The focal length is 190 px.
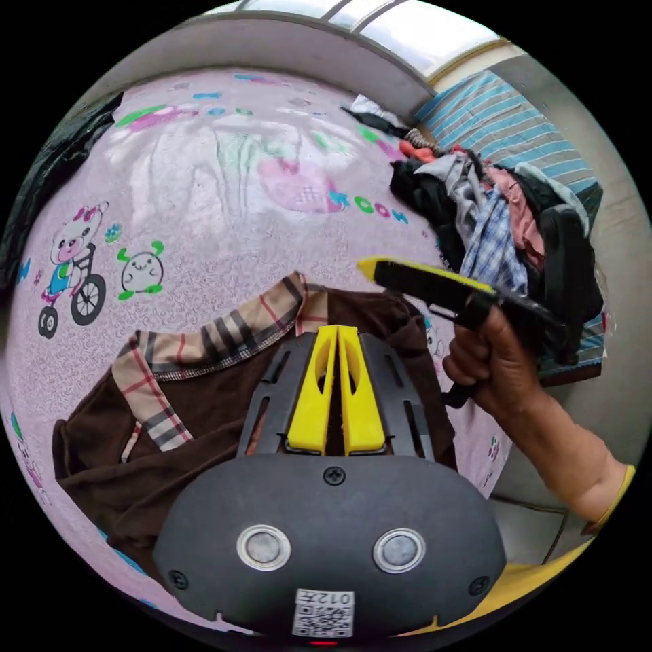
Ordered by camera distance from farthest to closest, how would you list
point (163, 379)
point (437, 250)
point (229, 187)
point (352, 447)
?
point (437, 250) > point (229, 187) > point (163, 379) > point (352, 447)

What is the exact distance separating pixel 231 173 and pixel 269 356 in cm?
26.2

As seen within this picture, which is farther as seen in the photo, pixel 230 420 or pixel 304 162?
pixel 304 162

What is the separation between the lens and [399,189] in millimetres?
368

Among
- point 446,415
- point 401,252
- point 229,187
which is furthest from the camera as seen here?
point 401,252

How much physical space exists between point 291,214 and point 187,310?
0.177m

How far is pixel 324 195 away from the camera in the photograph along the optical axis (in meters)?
0.265

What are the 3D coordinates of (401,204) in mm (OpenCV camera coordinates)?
(178, -305, 383)

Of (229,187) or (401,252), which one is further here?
(401,252)

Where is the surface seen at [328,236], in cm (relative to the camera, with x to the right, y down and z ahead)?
(0.0, -13.0, 24.7)

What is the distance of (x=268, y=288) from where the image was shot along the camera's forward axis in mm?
192

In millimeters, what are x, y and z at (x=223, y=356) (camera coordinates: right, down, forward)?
(-92, 23, 153)

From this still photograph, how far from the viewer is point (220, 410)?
0.474ft

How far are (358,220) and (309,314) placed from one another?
20.5cm

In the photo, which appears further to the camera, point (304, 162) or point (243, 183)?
point (304, 162)

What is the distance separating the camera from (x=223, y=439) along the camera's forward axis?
0.131 metres

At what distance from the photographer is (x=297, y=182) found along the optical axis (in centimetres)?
24.5

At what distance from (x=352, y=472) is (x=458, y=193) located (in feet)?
1.885

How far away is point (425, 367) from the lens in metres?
0.253

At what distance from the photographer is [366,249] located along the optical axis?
27.8 centimetres

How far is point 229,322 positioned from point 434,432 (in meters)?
0.299

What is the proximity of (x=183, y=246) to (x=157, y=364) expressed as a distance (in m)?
0.124

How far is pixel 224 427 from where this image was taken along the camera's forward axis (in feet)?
0.445
